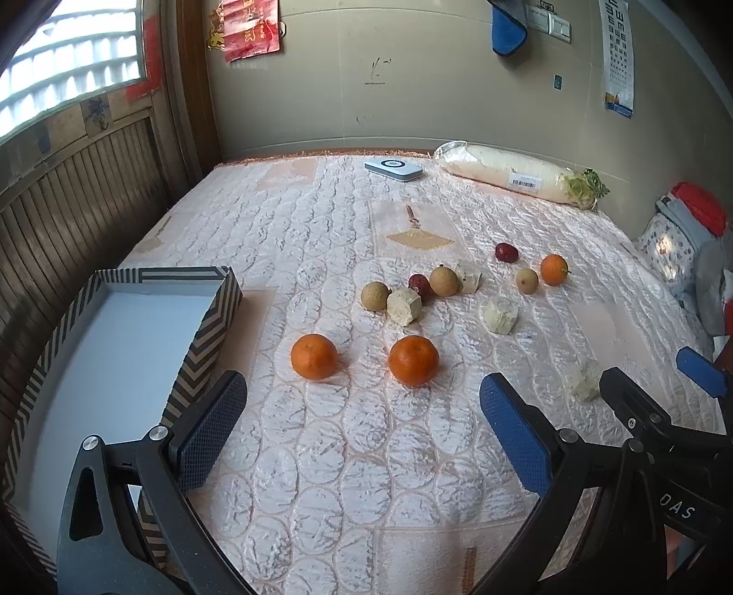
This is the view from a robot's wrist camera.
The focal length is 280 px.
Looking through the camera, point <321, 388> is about 7.3 inches away.
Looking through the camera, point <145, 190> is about 18.0 inches away.
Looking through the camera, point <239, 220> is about 14.0 inches away.
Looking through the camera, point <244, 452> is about 5.9 inches away.
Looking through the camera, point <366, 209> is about 14.2 inches away.
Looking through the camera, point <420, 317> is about 9.1 inches away.
